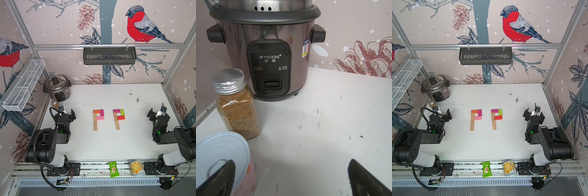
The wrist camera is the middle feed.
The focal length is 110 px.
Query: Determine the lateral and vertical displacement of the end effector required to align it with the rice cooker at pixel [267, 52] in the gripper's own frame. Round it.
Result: About 4 centimeters to the left and 7 centimeters up.
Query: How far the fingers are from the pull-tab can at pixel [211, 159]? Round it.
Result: My estimate: 9 centimeters.
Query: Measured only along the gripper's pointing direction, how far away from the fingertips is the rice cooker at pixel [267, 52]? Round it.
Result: The rice cooker at pixel [267, 52]: 13 centimeters.
